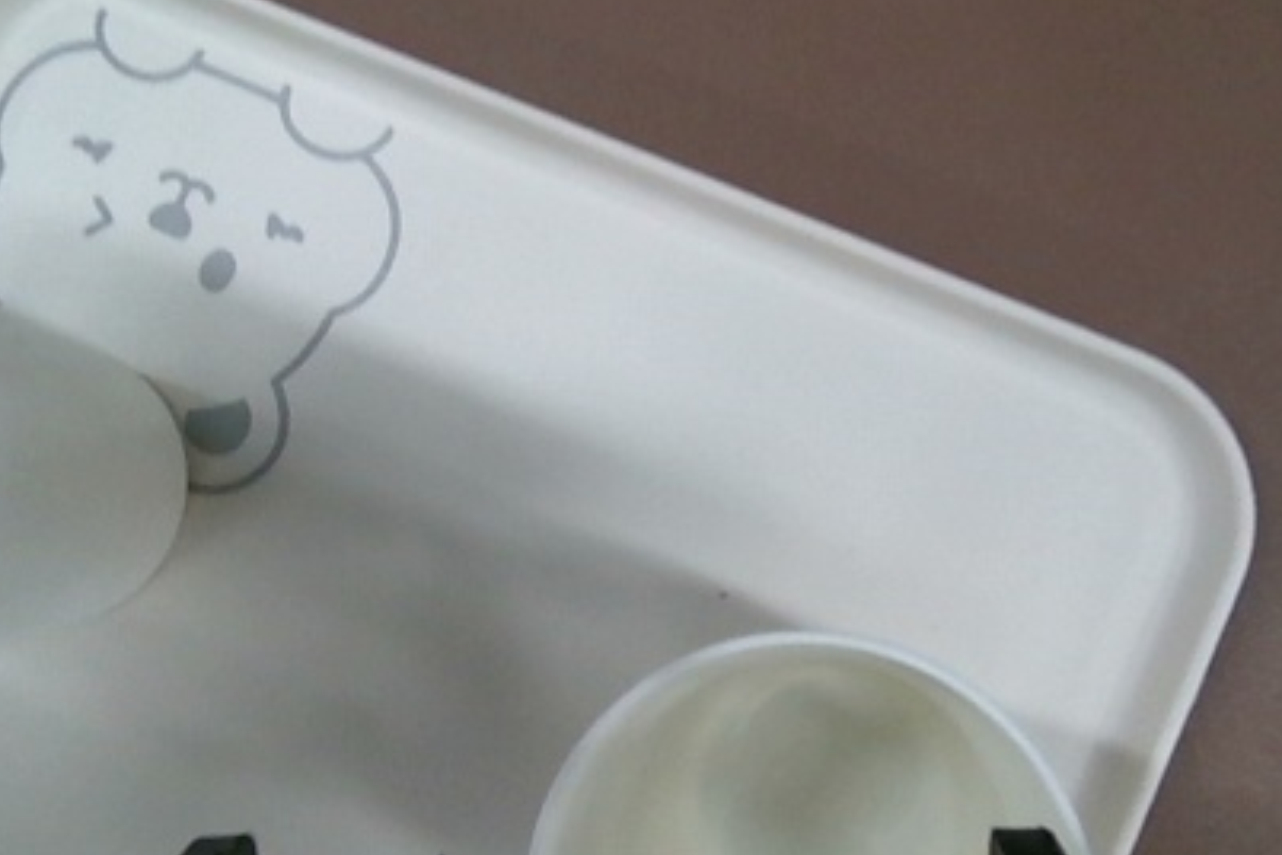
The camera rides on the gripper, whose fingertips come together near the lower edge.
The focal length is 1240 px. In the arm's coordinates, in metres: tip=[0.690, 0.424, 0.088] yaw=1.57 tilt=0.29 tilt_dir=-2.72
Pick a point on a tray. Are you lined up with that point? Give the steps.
Tray: at (553, 413)
Spot straight below the gripper: (700, 761)
Gap right in the picture ≈ -0.030 m
Gap up in the picture ≈ 0.071 m
Picture right, in the arm's axes = (cos(yaw), sin(yaw)) = (cos(1.57), sin(1.57)) = (0.001, 1.000)
Picture up, in the arm's axes = (-sin(yaw), cos(yaw)) = (-1.000, 0.001)
Move = gap right · picture right + gap up · picture up = -0.030 · (0.001, 1.000) + 0.071 · (-1.000, 0.001) = (-0.071, -0.030) m
Target = tip + move = (0.690, 0.424) + (-0.071, -0.030) = (0.619, 0.394) m
Distance to move = √((-0.071)² + (-0.030)²) = 0.077 m
Lined up (within 0.02 m)? 0.077 ≥ 0.02, so no
